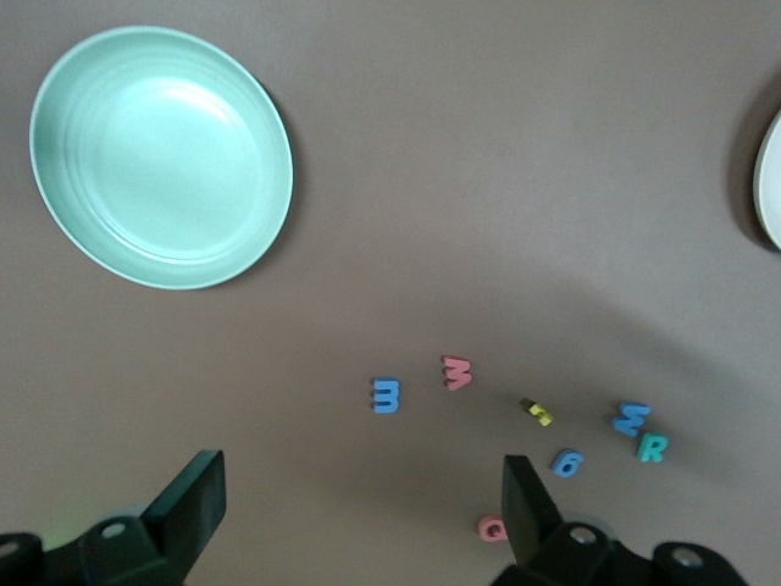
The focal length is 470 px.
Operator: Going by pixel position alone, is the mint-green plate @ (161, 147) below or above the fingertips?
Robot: above
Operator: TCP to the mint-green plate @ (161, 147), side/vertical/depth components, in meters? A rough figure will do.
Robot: 0.18 left, then 0.17 up, then 0.24 forward
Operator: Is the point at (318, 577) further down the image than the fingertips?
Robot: yes
